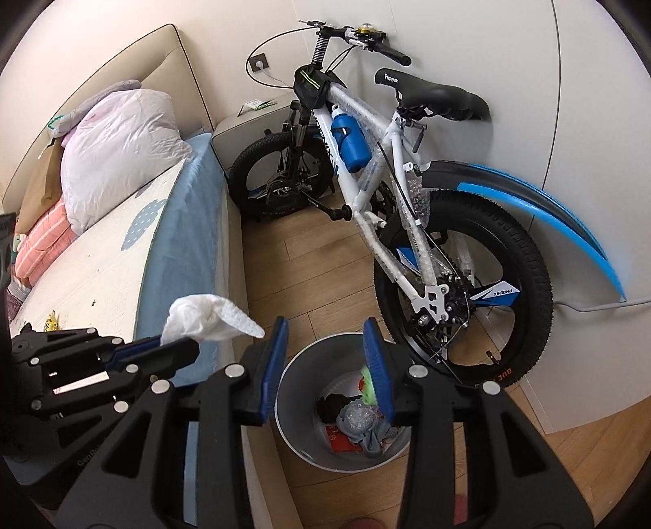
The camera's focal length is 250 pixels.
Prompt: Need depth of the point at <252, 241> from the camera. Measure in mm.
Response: ~1062 mm.

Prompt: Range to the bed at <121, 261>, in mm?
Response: ~311 mm.

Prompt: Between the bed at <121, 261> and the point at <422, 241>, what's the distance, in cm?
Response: ~50.4 cm.

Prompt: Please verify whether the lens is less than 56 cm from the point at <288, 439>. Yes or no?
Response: Yes.

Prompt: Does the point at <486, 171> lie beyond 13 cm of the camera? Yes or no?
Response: Yes.

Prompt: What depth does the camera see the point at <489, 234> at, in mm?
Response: ~330 mm.

